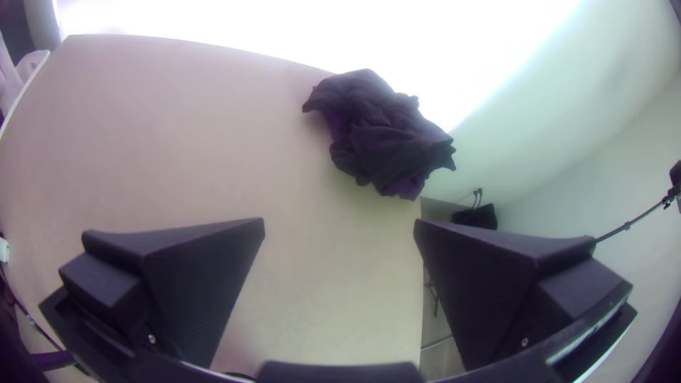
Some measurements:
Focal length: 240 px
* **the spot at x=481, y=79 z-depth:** 0.658 meters
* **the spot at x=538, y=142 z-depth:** 0.858 meters
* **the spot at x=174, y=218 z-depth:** 0.299 meters
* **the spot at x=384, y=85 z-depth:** 0.495 meters
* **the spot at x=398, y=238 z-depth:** 0.412 meters
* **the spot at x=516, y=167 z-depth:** 1.049 meters
